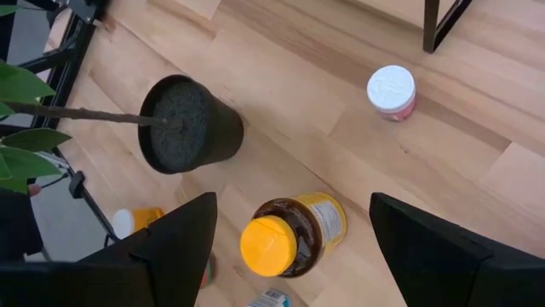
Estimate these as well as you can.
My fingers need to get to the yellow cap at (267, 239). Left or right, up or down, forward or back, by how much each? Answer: left: 1.3 centimeters, down: 8.5 centimeters, forward: 8.7 centimeters
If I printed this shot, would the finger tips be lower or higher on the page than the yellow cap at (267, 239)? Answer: higher
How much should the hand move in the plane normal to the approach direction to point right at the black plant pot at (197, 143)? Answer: left: 9.8 centimeters, down: 4.8 centimeters
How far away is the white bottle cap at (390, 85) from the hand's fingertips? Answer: 17.6 centimeters
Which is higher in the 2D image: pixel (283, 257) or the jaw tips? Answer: the jaw tips
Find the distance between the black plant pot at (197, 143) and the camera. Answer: 32.9 centimeters
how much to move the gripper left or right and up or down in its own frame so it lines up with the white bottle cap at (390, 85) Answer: right: 9.2 centimeters, up: 2.8 centimeters
